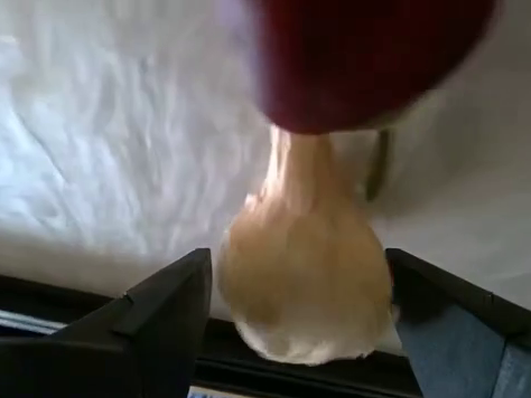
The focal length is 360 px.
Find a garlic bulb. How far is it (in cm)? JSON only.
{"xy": [305, 277], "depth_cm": 7.6}
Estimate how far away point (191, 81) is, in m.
0.08
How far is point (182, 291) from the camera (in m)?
0.08
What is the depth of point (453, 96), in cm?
7.4
